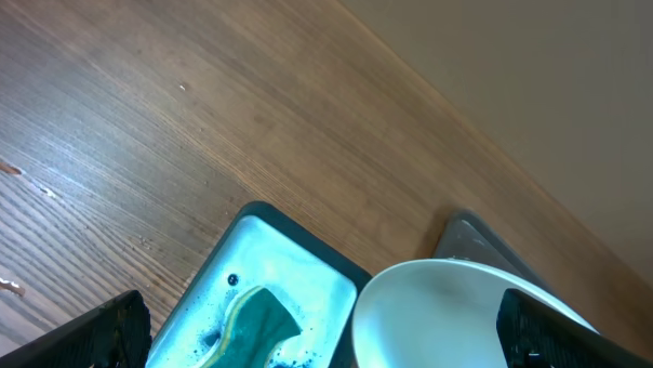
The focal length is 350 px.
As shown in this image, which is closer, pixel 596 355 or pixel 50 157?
pixel 596 355

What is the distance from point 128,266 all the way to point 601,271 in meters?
0.828

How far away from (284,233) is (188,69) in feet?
0.767

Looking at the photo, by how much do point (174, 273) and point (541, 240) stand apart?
0.615 m

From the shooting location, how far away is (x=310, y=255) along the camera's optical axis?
0.421m

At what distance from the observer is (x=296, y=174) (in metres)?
0.453

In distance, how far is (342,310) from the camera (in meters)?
0.418

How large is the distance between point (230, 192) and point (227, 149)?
53 millimetres

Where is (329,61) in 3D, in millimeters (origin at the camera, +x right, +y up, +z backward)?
(4, 190, -543)

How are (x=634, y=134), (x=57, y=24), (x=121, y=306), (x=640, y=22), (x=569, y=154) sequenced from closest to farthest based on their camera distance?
(x=121, y=306) → (x=57, y=24) → (x=640, y=22) → (x=634, y=134) → (x=569, y=154)

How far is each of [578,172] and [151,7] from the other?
735 millimetres

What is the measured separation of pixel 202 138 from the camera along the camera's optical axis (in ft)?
1.351

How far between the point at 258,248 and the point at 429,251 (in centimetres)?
25.6

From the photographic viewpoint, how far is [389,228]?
0.493 meters

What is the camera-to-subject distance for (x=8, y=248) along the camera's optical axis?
30.0 cm

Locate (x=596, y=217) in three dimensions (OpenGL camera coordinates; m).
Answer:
(0.531, -0.065, -0.687)

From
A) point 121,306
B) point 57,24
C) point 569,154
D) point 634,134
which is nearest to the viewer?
point 121,306

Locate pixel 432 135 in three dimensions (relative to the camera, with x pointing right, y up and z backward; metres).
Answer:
(0.180, 0.082, -0.596)

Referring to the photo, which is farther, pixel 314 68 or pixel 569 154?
pixel 569 154

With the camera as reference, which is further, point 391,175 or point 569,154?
point 569,154

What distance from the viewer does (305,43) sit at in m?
0.533

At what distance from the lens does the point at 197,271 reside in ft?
1.191

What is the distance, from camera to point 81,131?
0.354 metres
